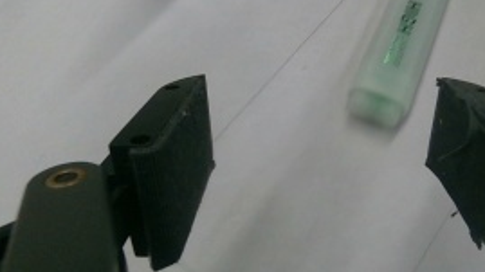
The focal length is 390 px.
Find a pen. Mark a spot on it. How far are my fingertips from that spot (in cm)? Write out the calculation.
Where the fingertips would meet: pixel (313, 125), depth: about 10.8 cm
Pen: pixel (408, 26), depth: about 16.7 cm
Forward = object depth - fingertip depth = 16.7 - 10.8 = 5.9 cm
Right of the fingertips: about 4.3 cm
Down from the fingertips: about -4.5 cm
Straight-line distance = sqrt(forward^2 + right^2 + down^2) = sqrt(5.9^2 + 4.3^2 + (-4.5)^2) = 8.6 cm
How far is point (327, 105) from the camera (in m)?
0.169
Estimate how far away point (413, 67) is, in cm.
16.1
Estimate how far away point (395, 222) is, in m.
0.149
